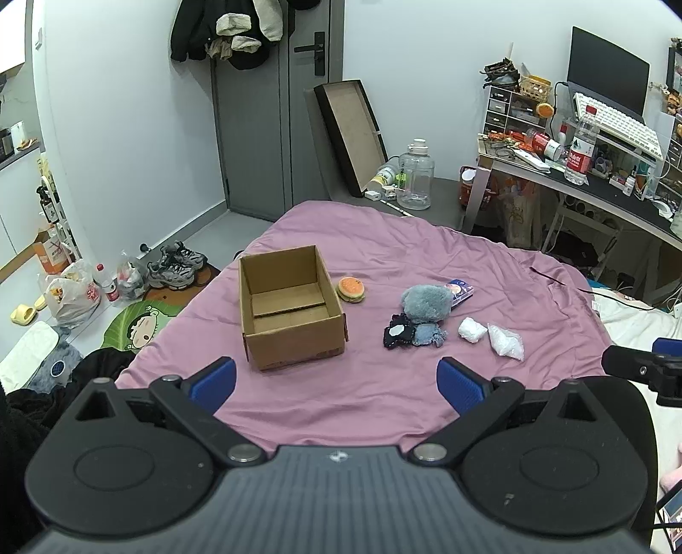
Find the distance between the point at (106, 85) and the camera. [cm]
Roughly 84 centimetres.

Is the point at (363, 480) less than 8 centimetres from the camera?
Yes.

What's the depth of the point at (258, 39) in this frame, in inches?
The point at (258, 39) sits about 39 inches away.

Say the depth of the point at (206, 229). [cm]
The depth is 168 centimetres.

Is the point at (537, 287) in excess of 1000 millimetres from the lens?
No.

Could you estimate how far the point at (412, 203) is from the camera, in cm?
Around 96 centimetres.

